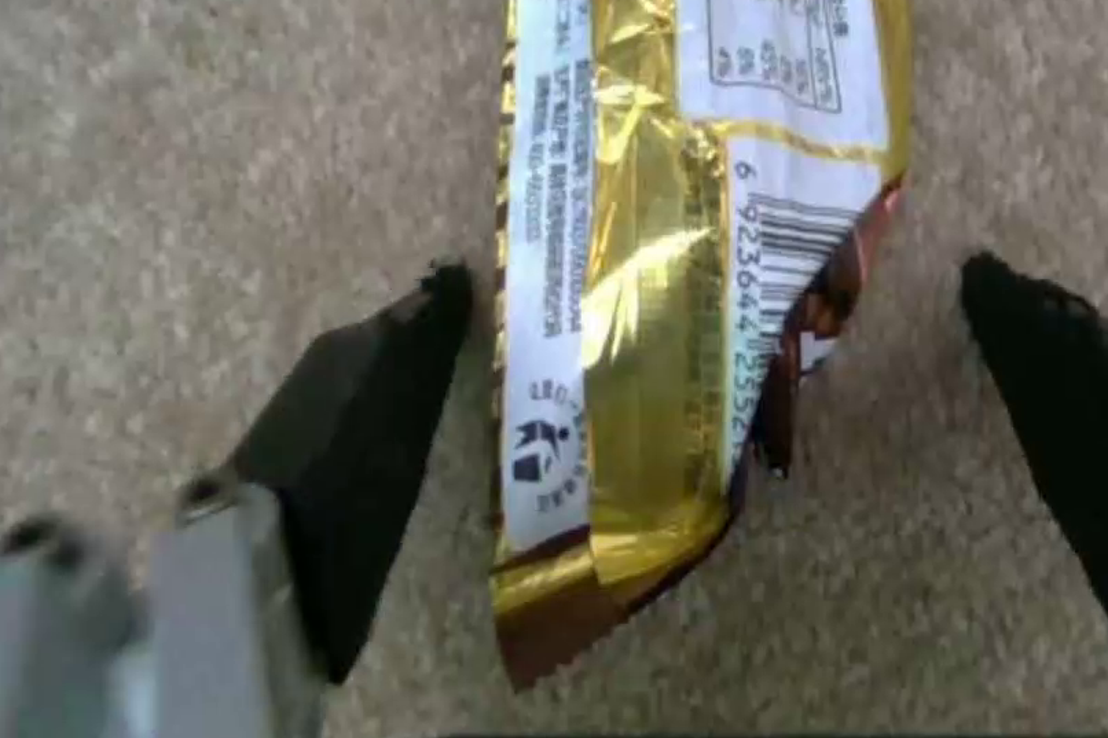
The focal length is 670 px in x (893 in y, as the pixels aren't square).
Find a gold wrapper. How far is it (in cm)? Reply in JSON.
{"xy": [685, 219], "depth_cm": 9.5}
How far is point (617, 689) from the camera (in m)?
0.118
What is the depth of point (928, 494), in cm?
11.9
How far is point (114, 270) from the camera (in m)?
0.125
